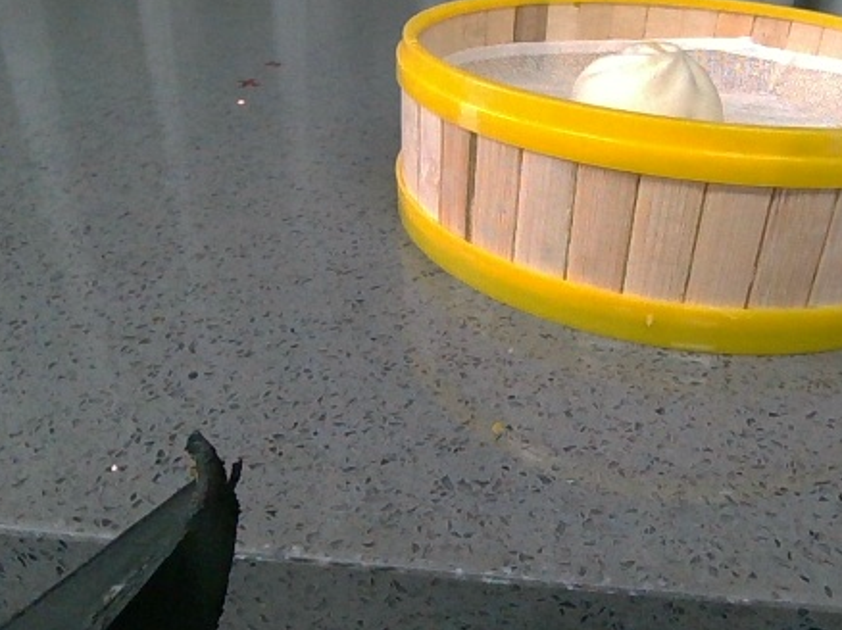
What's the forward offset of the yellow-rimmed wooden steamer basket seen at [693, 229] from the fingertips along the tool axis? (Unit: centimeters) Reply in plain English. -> The forward distance from the fingertips along the gripper's pointing direction to the yellow-rimmed wooden steamer basket seen at [693, 229] is 11.9 centimeters.
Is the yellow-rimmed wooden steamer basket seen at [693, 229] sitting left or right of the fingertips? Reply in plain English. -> The yellow-rimmed wooden steamer basket seen at [693, 229] is positioned to the gripper's right.
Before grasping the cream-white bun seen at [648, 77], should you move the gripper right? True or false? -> true
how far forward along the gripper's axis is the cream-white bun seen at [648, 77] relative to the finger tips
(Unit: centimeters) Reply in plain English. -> Counting only the direction the gripper points, the cream-white bun seen at [648, 77] is ahead of the jaw tips by 20.3 centimeters.
